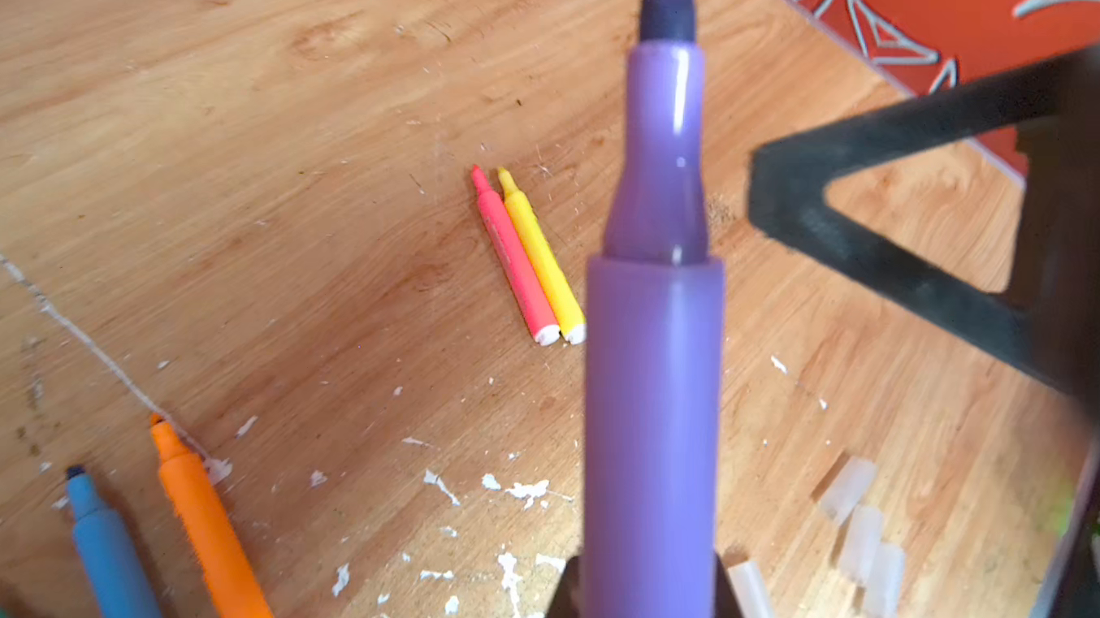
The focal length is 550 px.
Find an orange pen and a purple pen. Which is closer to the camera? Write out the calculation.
Orange pen: pixel (246, 616), depth: about 22.3 cm
Purple pen: pixel (669, 592), depth: about 5.5 cm
Depths: 5.5 < 22.3
Answer: purple pen
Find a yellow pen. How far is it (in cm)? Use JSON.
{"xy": [565, 308], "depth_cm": 31.6}
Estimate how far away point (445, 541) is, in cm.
26.0
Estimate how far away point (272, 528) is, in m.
0.249
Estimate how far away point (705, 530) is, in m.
0.057
